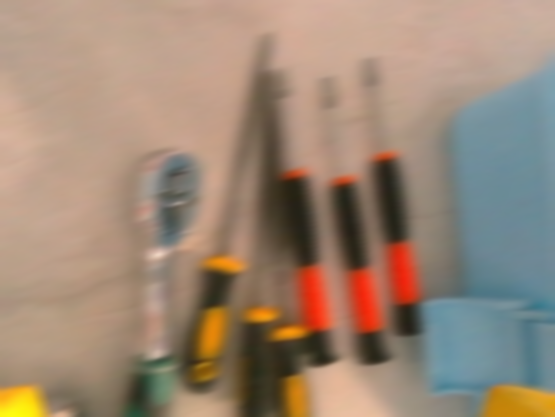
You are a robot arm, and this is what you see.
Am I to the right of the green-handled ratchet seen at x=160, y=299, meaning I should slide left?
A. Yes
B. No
A
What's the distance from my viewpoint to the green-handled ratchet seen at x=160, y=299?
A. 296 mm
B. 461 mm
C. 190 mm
C
